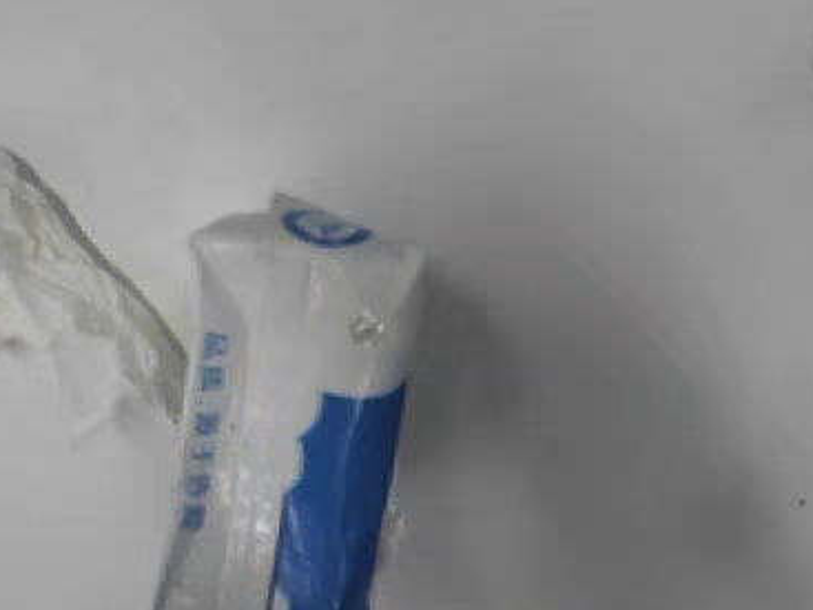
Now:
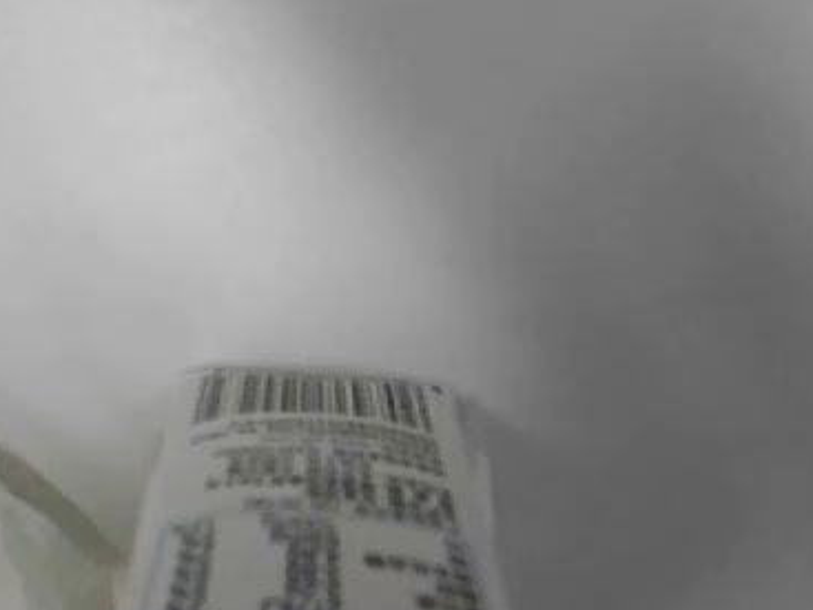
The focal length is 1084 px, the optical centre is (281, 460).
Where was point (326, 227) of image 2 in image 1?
[327, 142]
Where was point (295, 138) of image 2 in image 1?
[312, 89]
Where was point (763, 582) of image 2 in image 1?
[582, 386]
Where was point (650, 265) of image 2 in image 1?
[510, 175]
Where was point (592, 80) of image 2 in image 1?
[476, 67]
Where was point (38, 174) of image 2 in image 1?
[165, 101]
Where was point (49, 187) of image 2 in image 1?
[170, 109]
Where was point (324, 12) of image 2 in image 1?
[333, 20]
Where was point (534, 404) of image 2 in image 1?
[444, 259]
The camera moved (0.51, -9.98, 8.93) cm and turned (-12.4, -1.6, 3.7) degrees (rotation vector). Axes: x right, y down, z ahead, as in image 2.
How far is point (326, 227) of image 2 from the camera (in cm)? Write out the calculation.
Match in image 1: (327, 142)
Lens distortion: small
Corrected for the turn = (327, 142) rotated by (12.4, 1.6, -3.7) degrees = (333, -139)
Shift in y = -139 - 227 = -366 px
Pixels from centre = -139 - 460 = -599 px
Depth = (focal length * move down - pixels from centre * move ahead) / shift = (1084 * (-9.98) - (-599) * 8.93) / (-366) = (-10818.32 - (-5349.07)) / (-366) = -5469.25 / (-366) = 14.9 cm
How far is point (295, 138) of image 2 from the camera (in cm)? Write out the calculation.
Match in image 1: (312, 89)
Lens distortion: small
Corrected for the turn = (312, 89) rotated by (12.4, 1.6, -3.7) degrees = (313, -202)
Shift in y = -202 - 138 = -340 px
Pixels from centre = -202 - 460 = -662 px
Depth = (focal length * move down - pixels from centre * move ahead) / shift = (1084 * (-9.98) - (-662) * 8.93) / (-340) = (-10818.32 - (-5911.66)) / (-340) = -4906.66 / (-340) = 14.4 cm
